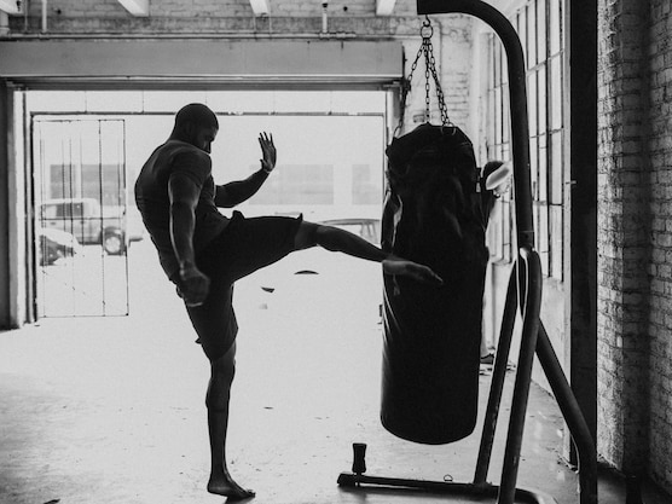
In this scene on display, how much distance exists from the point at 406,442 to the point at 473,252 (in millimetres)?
1873

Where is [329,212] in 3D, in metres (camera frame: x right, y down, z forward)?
(-0.15, -0.91, 20.44)

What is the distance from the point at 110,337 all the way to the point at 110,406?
9.55 ft

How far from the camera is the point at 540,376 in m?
6.42

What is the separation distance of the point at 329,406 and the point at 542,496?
2206 mm

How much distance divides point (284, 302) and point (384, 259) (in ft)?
25.8

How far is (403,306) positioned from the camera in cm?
337

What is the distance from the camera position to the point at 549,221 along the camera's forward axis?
6198 millimetres

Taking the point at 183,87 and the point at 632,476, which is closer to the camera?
the point at 632,476

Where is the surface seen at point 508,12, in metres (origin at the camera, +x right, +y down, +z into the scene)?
(1.38, -1.92, 7.19)

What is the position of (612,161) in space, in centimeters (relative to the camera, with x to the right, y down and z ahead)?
(129, -42, 418)

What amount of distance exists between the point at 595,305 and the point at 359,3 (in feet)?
17.6

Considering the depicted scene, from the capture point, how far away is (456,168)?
11.1 ft

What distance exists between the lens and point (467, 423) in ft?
11.4

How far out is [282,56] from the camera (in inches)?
339

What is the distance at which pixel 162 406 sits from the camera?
5.76 m

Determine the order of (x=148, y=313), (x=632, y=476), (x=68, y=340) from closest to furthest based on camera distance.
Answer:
(x=632, y=476) → (x=68, y=340) → (x=148, y=313)

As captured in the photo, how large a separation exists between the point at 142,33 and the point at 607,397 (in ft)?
20.1

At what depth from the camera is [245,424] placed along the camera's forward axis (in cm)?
533

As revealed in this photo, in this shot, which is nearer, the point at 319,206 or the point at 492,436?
the point at 492,436

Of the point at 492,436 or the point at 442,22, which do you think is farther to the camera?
the point at 442,22

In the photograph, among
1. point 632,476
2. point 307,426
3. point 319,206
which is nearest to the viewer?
point 632,476

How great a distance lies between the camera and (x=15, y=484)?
13.8ft
